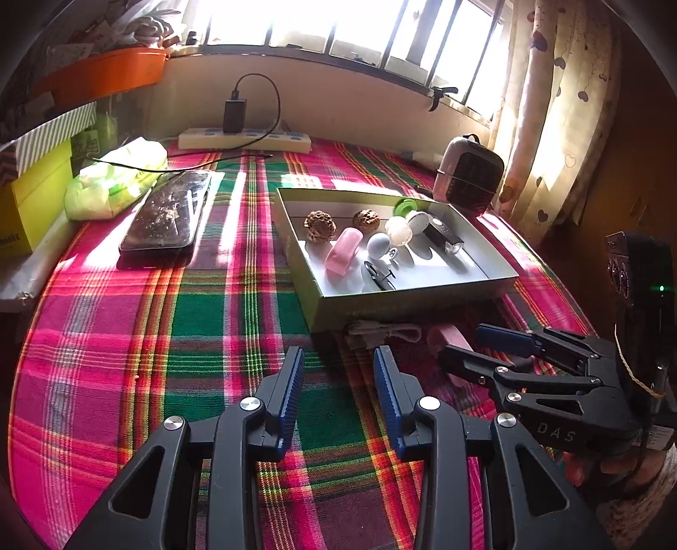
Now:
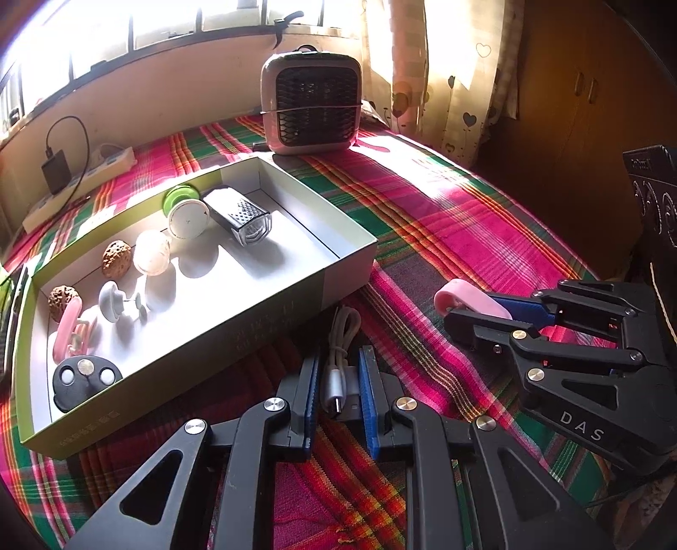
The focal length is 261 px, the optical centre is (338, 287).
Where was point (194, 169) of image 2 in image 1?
[379, 185]
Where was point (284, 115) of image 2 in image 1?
[454, 181]
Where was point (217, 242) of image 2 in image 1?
[427, 244]
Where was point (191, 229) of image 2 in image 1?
[415, 230]
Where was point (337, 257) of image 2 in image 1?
[488, 279]
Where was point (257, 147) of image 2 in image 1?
[420, 190]
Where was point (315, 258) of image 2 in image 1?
[479, 275]
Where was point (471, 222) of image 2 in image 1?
[542, 289]
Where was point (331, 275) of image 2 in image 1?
[502, 283]
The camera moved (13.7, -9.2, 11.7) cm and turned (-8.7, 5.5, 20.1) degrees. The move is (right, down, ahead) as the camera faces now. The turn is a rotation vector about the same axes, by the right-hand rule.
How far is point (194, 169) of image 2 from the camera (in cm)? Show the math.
Match in image 1: (379, 185)
Lens distortion: too large to triangulate
Estimated depth ≈ 26.4 cm
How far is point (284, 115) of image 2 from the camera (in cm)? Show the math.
Match in image 1: (454, 181)
Lens distortion: too large to triangulate
Estimated depth ≈ 23.8 cm
